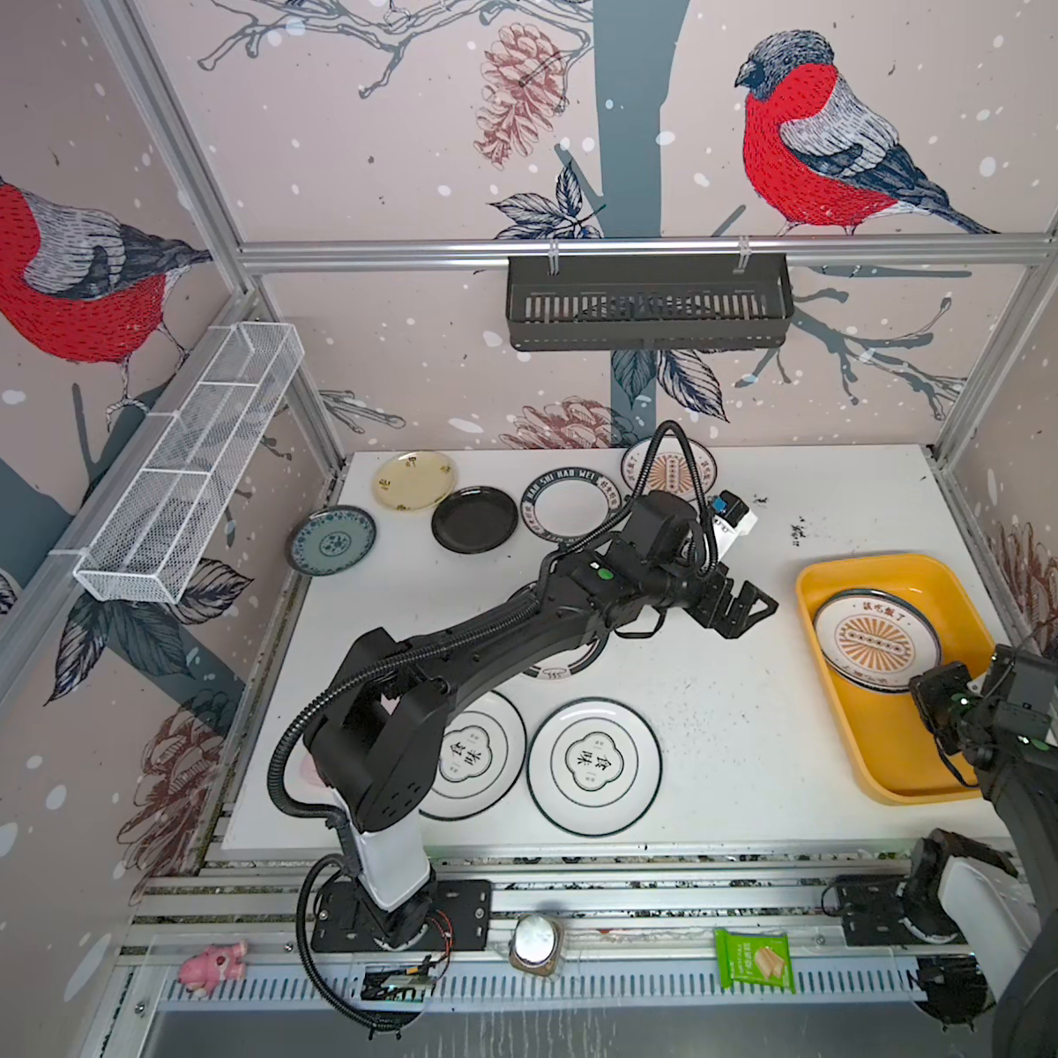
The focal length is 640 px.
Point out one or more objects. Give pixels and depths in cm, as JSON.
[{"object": "far green lettered rim plate", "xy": [562, 504], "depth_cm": 114.1}, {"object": "yellow small plate", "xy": [406, 480], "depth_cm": 118.6}, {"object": "black small plate", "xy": [469, 519], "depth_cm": 111.4}, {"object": "black hanging wire basket", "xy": [552, 303], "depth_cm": 95.5}]
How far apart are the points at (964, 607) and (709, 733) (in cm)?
42.0
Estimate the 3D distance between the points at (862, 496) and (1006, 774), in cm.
64.5
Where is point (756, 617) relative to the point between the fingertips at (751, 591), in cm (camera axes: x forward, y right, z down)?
-5.9, -0.8, 2.3
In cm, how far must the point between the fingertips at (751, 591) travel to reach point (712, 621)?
11.0
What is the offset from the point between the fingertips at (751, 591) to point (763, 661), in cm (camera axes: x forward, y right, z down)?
15.1, 5.2, 12.4
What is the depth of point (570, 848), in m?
0.809
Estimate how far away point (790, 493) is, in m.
1.177
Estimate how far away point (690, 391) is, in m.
1.178
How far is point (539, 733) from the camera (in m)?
0.867
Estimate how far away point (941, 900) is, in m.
0.638
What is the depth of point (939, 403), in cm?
119.2
